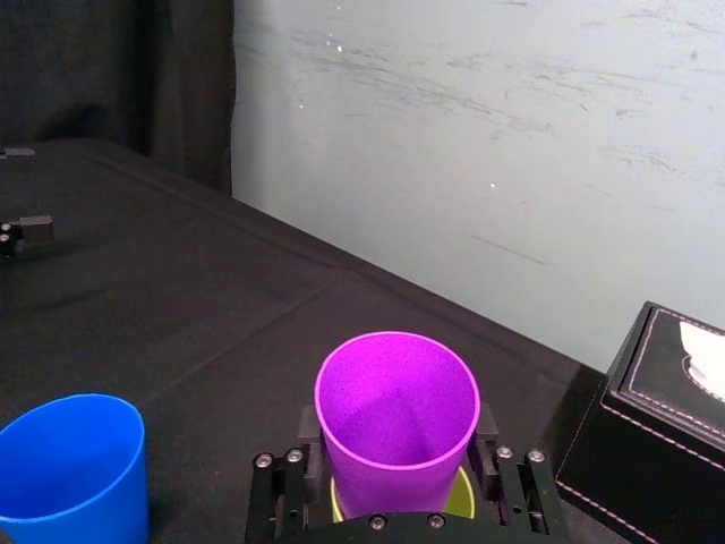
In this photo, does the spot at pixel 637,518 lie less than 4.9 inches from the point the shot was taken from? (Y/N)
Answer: N
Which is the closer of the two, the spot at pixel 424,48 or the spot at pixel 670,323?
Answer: the spot at pixel 670,323
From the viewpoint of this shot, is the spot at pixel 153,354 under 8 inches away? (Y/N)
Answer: N
